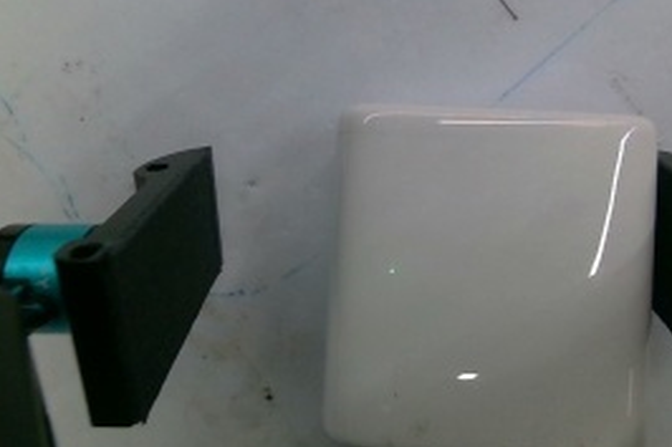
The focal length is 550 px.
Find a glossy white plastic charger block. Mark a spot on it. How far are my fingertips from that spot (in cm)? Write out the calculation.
Where the fingertips would meet: pixel (420, 184), depth ≈ 11.2 cm
Glossy white plastic charger block: pixel (488, 327), depth ≈ 7.6 cm
Forward = object depth - fingertip depth = 7.6 - 11.2 = -3.6 cm
Right of the fingertips ≈ 0.6 cm
Down from the fingertips ≈ 1.9 cm
Straight-line distance = √(forward² + right² + down²) = √((-3.6)² + 0.6² + 1.9²) = 4.1 cm
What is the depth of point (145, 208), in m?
0.073
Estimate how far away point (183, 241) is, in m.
0.082
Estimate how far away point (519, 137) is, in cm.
7.9
